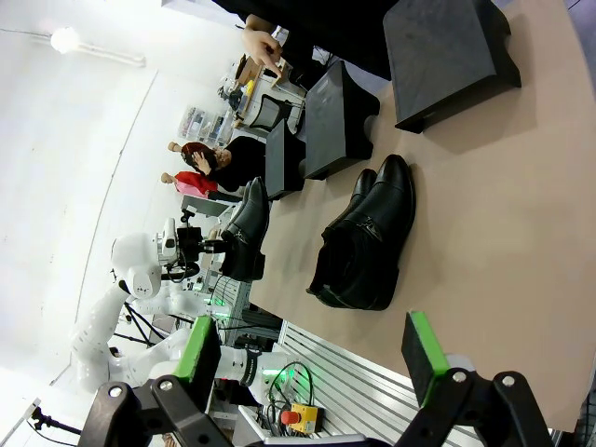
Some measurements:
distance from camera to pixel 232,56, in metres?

4.445 m

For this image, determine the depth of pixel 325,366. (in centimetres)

89.4 cm

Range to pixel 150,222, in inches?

183.8 in

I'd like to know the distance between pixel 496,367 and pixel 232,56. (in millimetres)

5091 mm

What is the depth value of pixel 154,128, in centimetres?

488.9 cm

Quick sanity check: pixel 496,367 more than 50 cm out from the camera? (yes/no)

no

